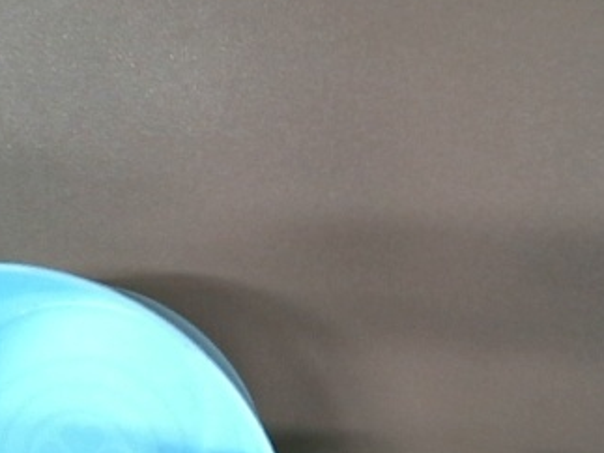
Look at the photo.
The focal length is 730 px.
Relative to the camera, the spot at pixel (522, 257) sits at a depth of 7 inches.
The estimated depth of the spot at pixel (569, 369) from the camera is 7 inches.
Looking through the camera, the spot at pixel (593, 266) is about 7 inches away.
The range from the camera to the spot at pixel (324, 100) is 7 inches.
